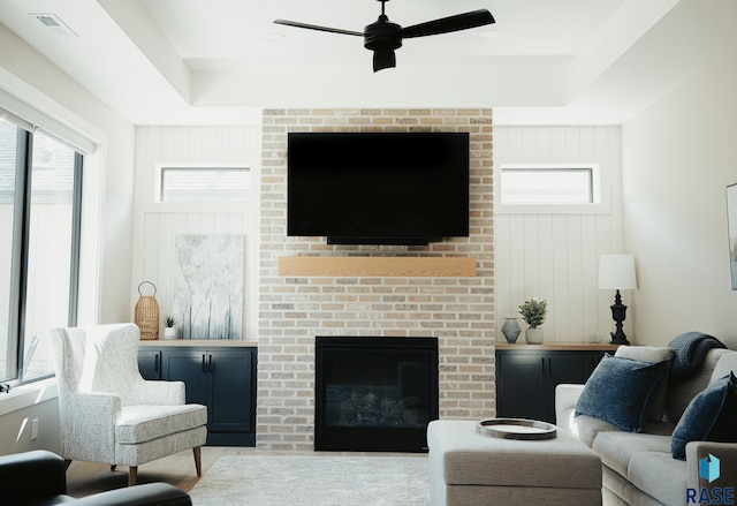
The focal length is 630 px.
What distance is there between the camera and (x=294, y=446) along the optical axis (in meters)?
4.82

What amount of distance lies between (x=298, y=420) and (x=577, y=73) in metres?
3.37

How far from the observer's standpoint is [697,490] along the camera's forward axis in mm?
2377

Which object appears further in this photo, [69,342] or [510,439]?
[69,342]

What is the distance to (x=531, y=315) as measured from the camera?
513 cm

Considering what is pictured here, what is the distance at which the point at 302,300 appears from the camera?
4922 millimetres

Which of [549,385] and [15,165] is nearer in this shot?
[15,165]

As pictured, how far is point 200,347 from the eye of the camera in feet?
16.2

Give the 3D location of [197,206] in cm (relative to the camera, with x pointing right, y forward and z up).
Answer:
(-149, 548, 40)

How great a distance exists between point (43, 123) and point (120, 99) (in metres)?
0.86

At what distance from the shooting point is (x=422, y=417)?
4.87m

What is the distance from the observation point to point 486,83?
4.97 metres

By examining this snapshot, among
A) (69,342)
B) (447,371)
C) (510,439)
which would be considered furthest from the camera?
(447,371)

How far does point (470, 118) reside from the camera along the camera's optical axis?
16.4 feet

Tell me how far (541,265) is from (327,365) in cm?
204

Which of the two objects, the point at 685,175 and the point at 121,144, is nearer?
the point at 685,175

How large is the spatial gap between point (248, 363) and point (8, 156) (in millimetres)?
2229

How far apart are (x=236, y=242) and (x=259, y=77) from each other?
1407 millimetres

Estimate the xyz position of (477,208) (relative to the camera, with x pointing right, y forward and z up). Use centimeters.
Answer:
(86, 496, 35)

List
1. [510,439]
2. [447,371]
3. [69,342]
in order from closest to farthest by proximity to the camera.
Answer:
[510,439] < [69,342] < [447,371]

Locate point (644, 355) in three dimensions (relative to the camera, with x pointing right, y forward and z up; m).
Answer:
(1.63, 3.72, -0.61)

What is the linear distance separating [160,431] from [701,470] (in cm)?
286

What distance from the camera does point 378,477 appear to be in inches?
159
